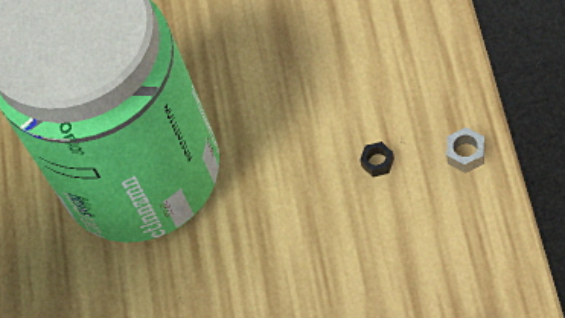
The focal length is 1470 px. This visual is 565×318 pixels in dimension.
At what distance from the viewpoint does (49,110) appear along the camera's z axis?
544mm

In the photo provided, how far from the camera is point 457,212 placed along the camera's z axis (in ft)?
2.059

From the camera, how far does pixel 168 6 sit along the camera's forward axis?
701 millimetres

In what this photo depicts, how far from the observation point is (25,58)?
553 mm

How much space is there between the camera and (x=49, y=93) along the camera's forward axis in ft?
1.783

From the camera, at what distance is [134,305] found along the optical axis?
2.075 feet

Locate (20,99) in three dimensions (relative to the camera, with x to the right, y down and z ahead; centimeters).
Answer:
(-9.5, -2.2, 54.6)

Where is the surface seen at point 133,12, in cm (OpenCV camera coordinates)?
(-5.6, -5.5, 55.5)

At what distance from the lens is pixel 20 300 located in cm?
64.2

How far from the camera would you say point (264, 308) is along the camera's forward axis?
0.622 meters

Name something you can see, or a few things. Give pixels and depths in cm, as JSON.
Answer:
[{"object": "jar", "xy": [101, 99], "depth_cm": 54.4}, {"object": "nut", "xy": [465, 139], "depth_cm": 63.8}]
